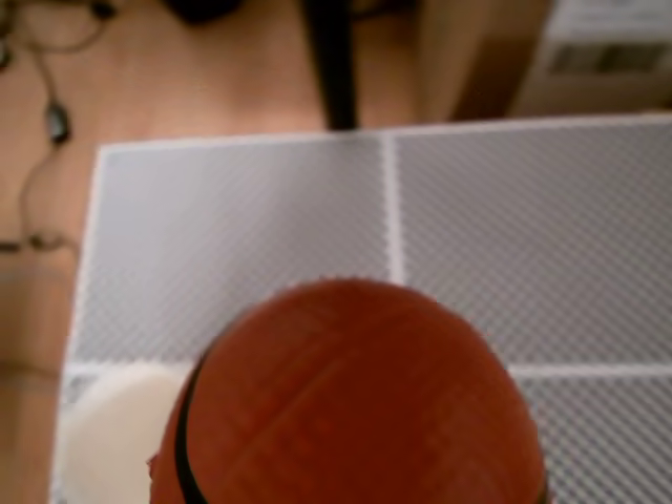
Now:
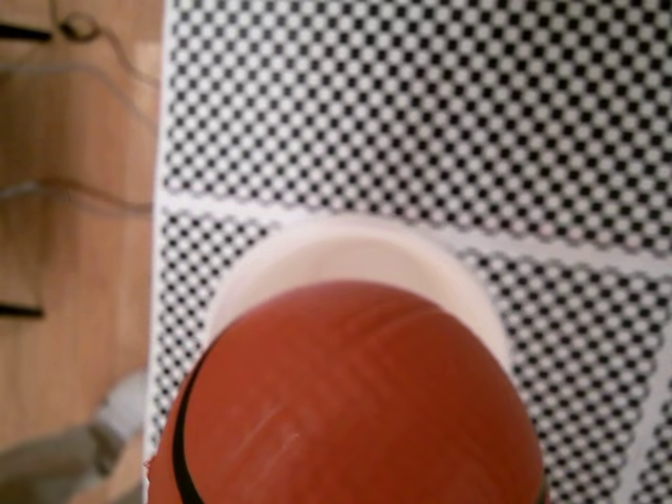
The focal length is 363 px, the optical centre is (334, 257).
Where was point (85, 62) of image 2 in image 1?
[47, 267]
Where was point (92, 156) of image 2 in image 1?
[44, 344]
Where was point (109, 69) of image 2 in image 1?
[68, 270]
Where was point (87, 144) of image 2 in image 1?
[41, 333]
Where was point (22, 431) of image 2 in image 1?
out of view
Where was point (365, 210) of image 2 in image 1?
hidden
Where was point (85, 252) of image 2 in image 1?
[26, 437]
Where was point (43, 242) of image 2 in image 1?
out of view
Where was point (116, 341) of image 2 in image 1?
out of view
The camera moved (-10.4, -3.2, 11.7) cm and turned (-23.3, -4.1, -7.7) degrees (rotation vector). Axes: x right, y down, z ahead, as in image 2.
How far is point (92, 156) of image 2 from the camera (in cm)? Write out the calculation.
Match in image 1: (44, 344)
Lens distortion: small
With the camera's turn undone = (44, 344) rotated by (23.3, 4.1, 7.7) degrees = (84, 157)
Parallax in x = 84 - 92 = -8 px, too small to triangulate
Estimated depth: about 75.2 cm
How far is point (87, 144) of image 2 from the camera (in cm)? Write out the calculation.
Match in image 1: (41, 333)
Lens distortion: small
With the camera's turn undone = (41, 333) rotated by (23.3, 4.1, 7.7) degrees = (79, 146)
Parallax in x = 79 - 87 = -8 px, too small to triangulate
Estimated depth: about 75.0 cm
